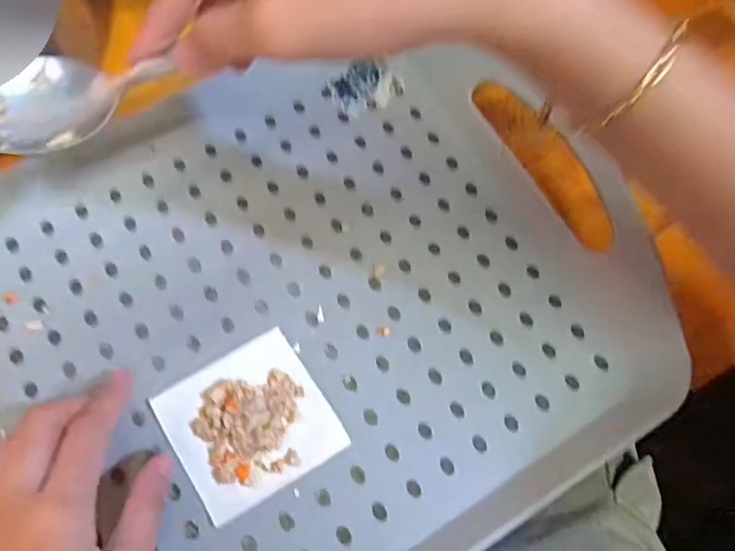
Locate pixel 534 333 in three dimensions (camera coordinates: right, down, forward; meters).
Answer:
(0.094, 0.032, 0.322)

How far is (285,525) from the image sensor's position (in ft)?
0.922

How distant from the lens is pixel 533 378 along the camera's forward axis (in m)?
0.314

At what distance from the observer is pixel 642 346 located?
1.029 ft

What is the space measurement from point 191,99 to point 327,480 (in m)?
0.242

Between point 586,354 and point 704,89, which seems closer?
point 704,89

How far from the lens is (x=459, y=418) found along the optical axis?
305 millimetres

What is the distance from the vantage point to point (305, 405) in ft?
0.984

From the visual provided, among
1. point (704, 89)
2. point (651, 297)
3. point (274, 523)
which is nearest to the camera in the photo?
point (704, 89)

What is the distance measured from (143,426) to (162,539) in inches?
2.21

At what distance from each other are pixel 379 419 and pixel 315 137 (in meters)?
0.176

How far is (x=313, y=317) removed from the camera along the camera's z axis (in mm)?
317

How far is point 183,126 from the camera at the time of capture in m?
0.346

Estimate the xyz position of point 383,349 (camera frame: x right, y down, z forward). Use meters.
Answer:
(0.009, 0.041, 0.315)

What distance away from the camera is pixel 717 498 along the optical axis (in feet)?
1.746

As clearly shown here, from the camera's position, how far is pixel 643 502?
1.591 feet

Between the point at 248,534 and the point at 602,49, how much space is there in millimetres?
258

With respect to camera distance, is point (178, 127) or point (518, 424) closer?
point (518, 424)

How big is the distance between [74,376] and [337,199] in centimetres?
17.7

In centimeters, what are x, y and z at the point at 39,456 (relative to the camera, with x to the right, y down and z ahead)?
(-13.5, 7.5, 22.9)

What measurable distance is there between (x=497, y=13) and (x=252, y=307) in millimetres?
209

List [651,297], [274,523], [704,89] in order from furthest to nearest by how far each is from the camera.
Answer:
[651,297]
[274,523]
[704,89]
